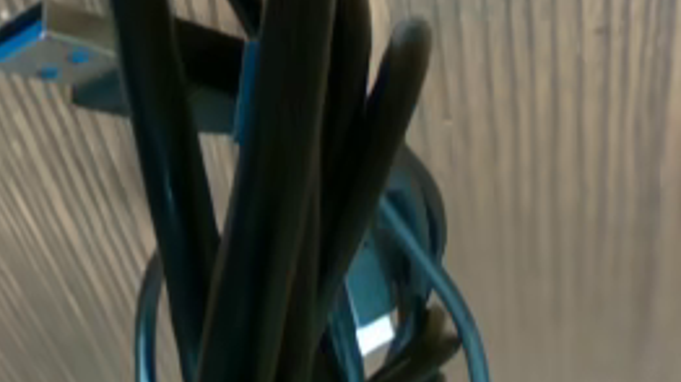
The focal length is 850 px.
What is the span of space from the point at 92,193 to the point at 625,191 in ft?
0.66

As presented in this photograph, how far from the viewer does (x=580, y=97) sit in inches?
11.11

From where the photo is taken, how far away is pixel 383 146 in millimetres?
102

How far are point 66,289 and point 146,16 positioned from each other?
194 mm

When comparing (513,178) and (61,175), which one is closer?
(61,175)

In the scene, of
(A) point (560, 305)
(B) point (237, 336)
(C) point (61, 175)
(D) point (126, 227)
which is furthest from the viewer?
(A) point (560, 305)

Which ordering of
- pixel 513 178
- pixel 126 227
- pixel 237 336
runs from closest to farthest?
1. pixel 237 336
2. pixel 126 227
3. pixel 513 178

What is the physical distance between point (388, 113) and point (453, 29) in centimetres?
14.5

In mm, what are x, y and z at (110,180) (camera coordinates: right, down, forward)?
(-65, -3, 235)

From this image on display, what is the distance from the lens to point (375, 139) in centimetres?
10.1

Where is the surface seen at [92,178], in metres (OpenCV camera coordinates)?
(-0.070, -0.004, 0.231)

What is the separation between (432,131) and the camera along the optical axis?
0.27 meters

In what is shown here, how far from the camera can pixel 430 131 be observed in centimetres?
26.8

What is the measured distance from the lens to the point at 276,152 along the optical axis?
7.9 centimetres

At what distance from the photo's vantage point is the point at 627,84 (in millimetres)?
285

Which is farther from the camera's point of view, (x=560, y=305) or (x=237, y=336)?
(x=560, y=305)

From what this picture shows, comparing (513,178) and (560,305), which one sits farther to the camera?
(560,305)

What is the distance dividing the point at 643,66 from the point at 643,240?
105 mm

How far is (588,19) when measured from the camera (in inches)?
10.13

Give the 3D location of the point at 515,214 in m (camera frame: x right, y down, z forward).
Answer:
(0.063, 0.008, 0.317)

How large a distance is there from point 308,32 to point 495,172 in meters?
0.22

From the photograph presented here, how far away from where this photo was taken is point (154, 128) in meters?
0.08

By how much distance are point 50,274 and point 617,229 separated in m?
0.22
